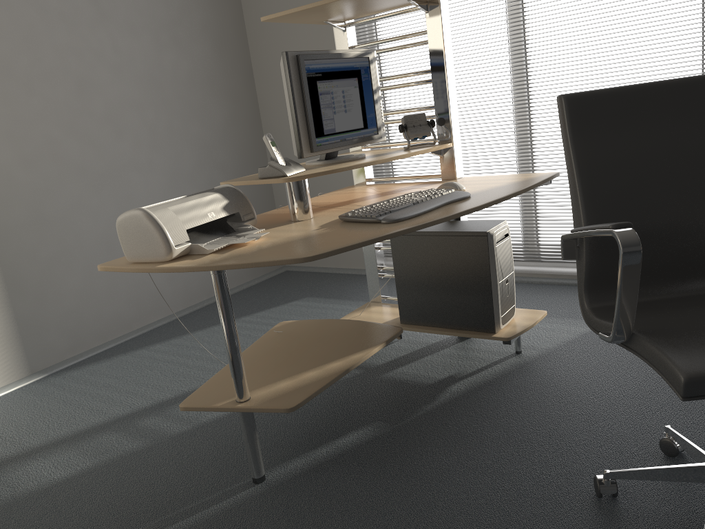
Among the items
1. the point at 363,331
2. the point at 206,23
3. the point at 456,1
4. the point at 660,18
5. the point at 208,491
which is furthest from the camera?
the point at 206,23

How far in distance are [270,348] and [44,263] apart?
1540mm

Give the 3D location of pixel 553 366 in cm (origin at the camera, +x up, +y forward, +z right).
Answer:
(-40, 241, 80)

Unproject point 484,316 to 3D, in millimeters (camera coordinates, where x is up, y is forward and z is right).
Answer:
(-209, 2460, 531)

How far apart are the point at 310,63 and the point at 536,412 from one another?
1470mm

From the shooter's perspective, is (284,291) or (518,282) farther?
(284,291)

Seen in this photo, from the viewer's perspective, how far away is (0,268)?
9.52 feet

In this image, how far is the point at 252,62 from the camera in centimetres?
419

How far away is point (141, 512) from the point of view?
1845mm

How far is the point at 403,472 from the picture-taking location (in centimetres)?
186

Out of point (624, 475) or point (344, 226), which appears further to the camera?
point (344, 226)

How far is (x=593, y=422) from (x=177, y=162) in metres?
2.78

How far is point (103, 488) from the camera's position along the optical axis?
2.00m

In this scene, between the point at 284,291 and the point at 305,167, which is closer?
the point at 305,167

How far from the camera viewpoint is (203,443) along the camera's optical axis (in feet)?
7.21

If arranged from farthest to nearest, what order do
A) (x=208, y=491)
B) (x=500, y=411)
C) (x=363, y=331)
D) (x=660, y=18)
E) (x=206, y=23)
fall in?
(x=206, y=23) > (x=660, y=18) > (x=363, y=331) > (x=500, y=411) > (x=208, y=491)

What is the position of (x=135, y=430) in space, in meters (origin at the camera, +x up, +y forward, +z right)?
(-0.64, 2.37, -0.84)

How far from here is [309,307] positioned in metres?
3.57

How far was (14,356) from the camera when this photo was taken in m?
2.97

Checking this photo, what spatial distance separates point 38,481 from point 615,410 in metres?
1.97

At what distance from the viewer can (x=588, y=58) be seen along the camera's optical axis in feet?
9.97

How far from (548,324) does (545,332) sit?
0.10 meters

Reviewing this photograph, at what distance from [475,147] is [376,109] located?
1284mm
